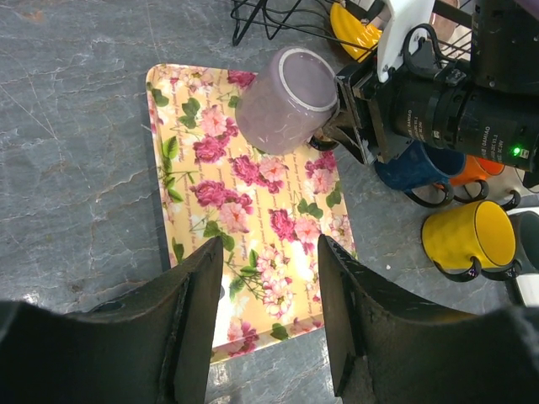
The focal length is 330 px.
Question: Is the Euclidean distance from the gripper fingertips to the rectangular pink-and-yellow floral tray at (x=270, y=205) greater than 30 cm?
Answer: No.

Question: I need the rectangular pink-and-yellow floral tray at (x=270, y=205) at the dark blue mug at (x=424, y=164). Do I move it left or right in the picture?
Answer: Right.

